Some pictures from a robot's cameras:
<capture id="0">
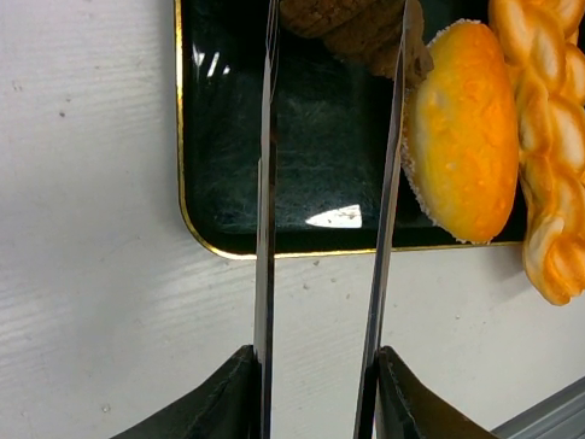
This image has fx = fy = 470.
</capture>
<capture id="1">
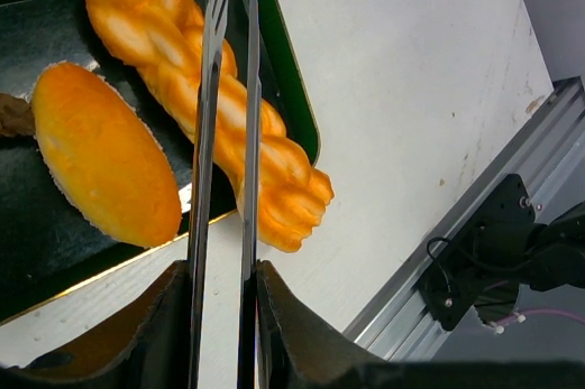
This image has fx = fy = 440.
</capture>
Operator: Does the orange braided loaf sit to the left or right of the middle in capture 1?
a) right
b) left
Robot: b)
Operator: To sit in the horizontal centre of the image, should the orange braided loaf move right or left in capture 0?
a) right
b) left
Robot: b)
